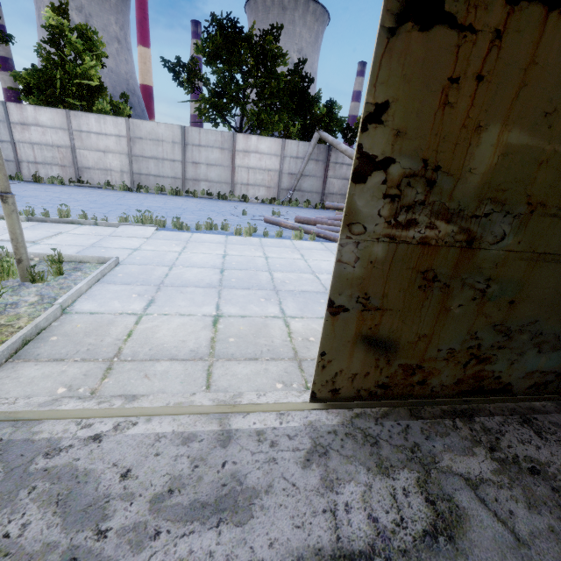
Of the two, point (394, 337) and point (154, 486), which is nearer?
point (154, 486)

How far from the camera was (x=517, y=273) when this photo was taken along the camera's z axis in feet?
7.66

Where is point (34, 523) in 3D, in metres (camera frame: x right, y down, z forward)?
(-1.36, 1.35, 1.56)

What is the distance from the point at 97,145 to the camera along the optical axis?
1556cm

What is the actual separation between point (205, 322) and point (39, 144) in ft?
59.9

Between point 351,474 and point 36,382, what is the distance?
2.85 m

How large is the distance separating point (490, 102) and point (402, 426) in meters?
2.51

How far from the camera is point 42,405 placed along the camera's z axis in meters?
2.32

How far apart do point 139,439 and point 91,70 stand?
21.0 meters

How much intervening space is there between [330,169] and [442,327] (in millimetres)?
17024

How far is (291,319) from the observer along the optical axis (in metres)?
4.20

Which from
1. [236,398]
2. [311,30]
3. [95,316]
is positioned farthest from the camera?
[311,30]

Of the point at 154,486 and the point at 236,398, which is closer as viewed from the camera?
the point at 154,486

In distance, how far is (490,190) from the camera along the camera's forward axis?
2.02m

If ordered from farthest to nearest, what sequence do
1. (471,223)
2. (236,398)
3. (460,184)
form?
(236,398)
(471,223)
(460,184)

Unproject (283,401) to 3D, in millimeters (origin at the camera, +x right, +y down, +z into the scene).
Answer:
(28, 1126, 2602)

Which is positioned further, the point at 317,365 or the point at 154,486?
the point at 317,365

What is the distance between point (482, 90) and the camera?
69.2 inches

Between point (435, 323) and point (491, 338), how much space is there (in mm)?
652

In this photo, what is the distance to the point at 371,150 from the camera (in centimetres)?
180

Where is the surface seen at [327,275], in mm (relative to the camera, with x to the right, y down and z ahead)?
(1034, -106, 6184)

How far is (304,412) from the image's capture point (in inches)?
97.4

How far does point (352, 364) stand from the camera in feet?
8.05
